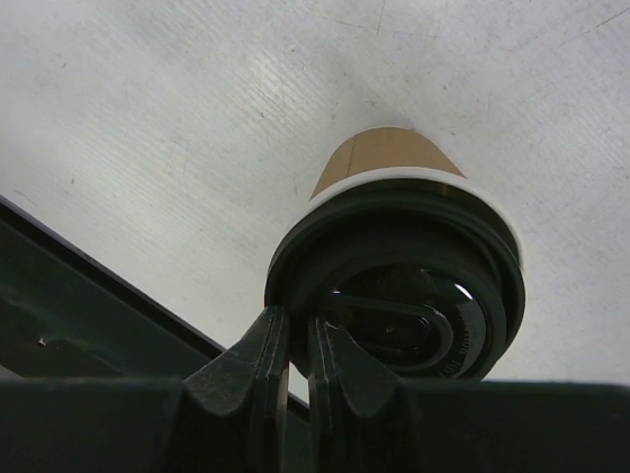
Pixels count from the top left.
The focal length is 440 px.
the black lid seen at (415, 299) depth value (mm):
138
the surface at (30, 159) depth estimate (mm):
247
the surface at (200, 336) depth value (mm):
317
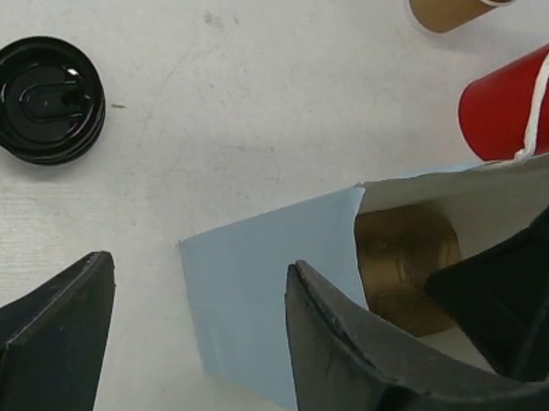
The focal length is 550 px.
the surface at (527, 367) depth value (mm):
231
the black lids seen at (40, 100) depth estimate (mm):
388
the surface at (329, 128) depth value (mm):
546
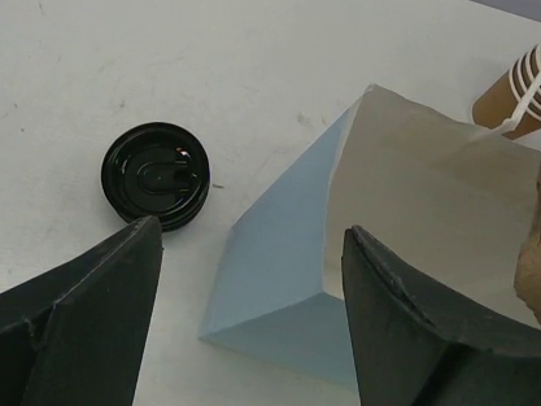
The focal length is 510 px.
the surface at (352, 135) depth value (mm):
253
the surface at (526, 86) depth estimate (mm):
546
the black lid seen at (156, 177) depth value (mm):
439
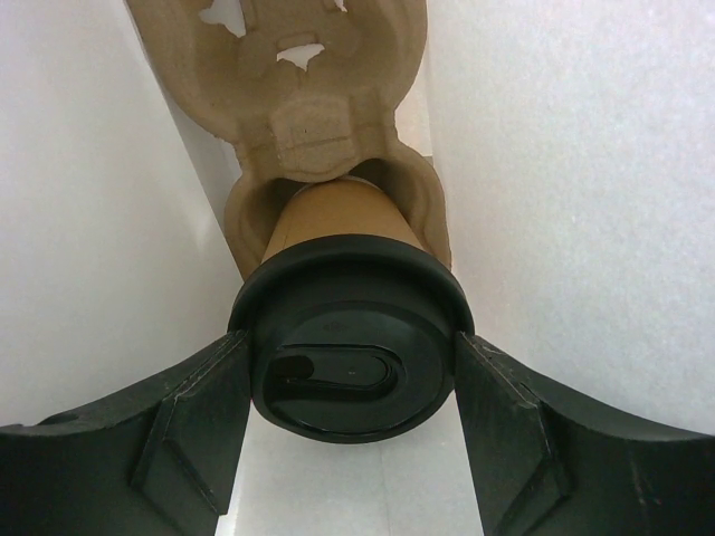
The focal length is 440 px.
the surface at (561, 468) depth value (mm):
71
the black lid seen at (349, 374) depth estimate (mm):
148
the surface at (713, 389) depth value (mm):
129
